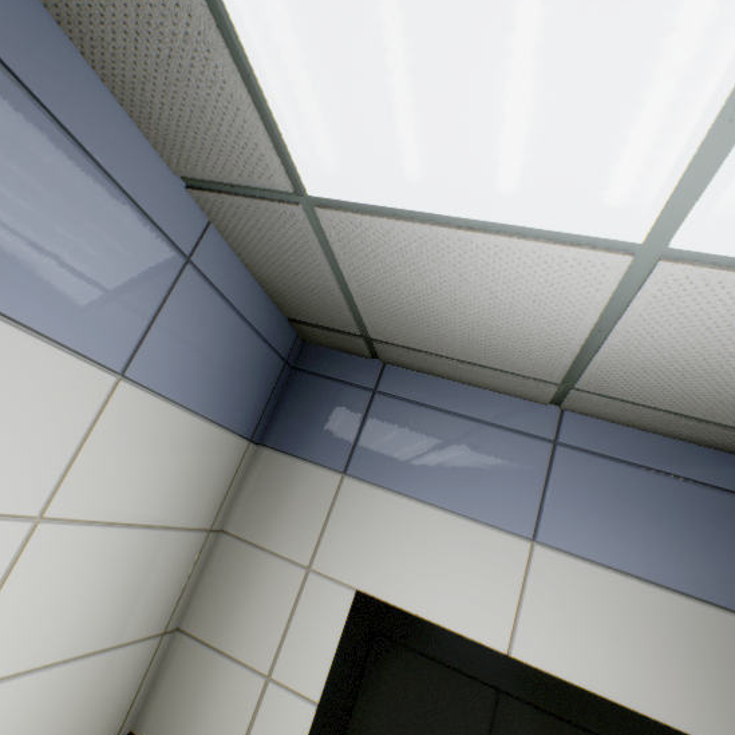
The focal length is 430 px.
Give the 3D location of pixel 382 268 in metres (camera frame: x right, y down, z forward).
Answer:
(0.06, -0.37, 1.59)

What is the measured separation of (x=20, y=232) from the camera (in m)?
1.12

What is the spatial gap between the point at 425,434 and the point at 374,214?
1.33 meters

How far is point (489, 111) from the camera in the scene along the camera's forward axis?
34.8 inches

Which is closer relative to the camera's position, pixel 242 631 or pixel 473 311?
pixel 473 311

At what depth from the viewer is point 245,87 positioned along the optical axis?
1068 millimetres

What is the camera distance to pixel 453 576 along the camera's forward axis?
203 centimetres

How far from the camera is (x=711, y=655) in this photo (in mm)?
1731

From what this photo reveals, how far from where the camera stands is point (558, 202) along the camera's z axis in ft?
3.38

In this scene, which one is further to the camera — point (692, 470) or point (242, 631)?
point (242, 631)

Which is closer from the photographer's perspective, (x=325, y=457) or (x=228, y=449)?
(x=228, y=449)

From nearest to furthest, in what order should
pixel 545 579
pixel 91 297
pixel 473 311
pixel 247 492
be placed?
pixel 91 297 → pixel 473 311 → pixel 545 579 → pixel 247 492

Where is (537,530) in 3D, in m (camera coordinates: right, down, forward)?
(0.82, 0.78, 2.04)

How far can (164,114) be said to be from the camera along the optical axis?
1.24 meters

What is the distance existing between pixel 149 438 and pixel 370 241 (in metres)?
1.15

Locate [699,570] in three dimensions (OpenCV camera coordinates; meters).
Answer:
(1.45, 0.89, 1.85)

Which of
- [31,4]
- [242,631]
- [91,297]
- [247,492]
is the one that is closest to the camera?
[31,4]

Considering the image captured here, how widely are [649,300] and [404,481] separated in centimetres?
143

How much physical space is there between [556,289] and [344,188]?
72 cm

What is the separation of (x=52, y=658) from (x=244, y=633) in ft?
2.72

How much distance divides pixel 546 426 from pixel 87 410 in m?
2.02

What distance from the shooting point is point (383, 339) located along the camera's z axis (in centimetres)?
221

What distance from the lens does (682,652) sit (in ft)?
5.75
